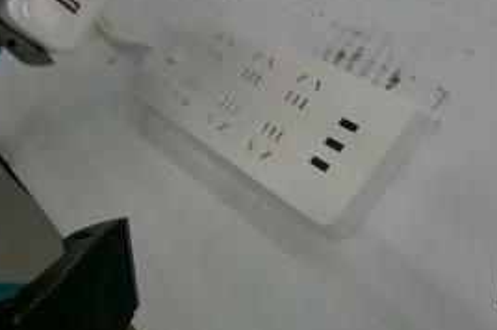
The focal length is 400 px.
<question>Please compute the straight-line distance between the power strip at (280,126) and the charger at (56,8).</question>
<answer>about 13.2 centimetres</answer>
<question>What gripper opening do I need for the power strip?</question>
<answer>about 8.6 centimetres</answer>
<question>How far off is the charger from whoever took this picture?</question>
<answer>about 15.7 centimetres</answer>
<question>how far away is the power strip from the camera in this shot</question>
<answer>about 25.0 centimetres</answer>
